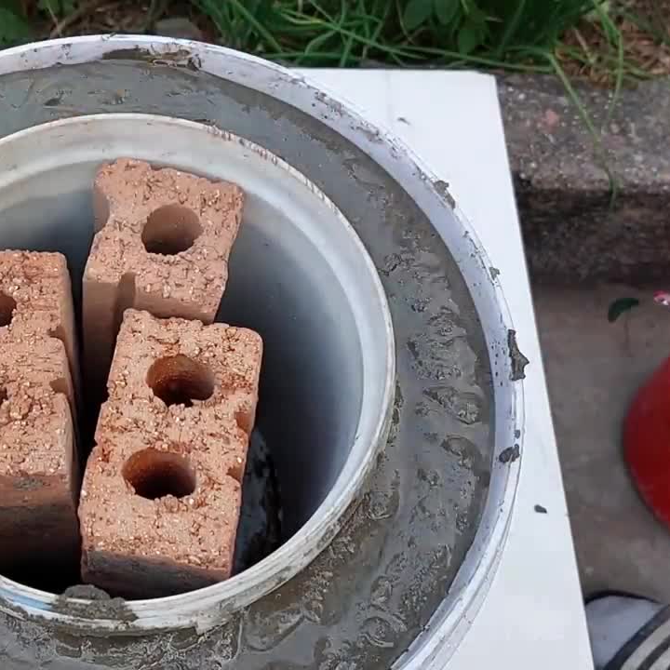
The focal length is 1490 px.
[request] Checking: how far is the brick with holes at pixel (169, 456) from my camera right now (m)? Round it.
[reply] The camera is 0.58 m from the brick with holes at pixel (169, 456).
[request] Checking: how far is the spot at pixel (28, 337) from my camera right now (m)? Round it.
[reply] The camera is 0.60 m from the spot at pixel (28, 337).
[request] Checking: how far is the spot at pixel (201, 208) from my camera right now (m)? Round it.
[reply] The camera is 0.62 m from the spot at pixel (201, 208).
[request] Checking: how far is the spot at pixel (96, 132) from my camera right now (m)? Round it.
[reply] The camera is 0.63 m from the spot at pixel (96, 132).
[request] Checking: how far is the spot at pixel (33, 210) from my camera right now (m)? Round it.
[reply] The camera is 0.66 m from the spot at pixel (33, 210).
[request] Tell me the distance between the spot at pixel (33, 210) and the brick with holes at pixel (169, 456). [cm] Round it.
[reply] They're about 14 cm apart.
